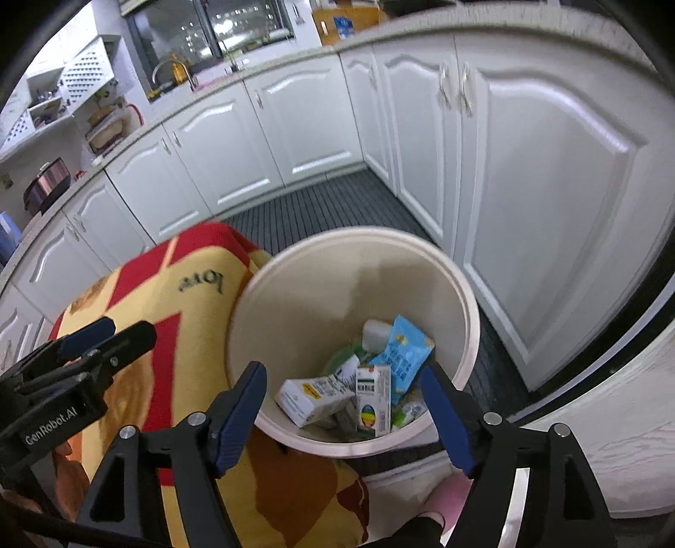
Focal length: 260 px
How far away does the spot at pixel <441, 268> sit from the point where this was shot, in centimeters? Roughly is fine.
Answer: I'd say 27 centimeters.
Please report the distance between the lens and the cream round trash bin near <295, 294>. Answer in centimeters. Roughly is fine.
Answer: About 36 centimeters.
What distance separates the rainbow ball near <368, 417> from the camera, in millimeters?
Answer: 338 millimeters or so.
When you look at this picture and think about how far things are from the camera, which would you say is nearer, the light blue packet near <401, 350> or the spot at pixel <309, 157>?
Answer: The light blue packet near <401, 350>, it seems.
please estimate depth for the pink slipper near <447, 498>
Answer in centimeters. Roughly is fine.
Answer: It's about 40 centimeters away.
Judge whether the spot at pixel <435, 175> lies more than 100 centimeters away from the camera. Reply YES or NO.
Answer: NO
